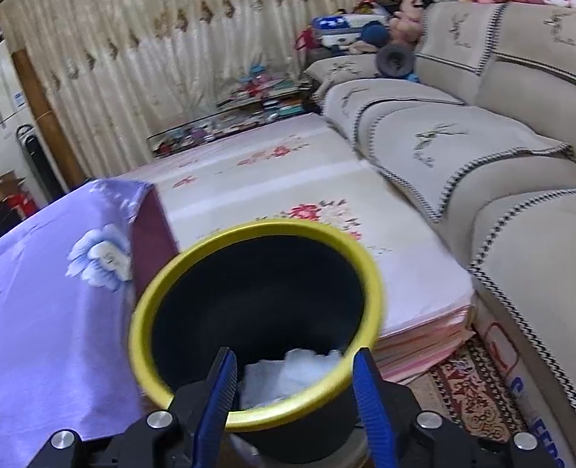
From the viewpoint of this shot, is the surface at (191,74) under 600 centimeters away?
yes
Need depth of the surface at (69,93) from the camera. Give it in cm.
225
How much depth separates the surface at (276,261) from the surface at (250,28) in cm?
198
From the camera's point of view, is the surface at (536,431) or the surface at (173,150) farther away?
surface at (173,150)
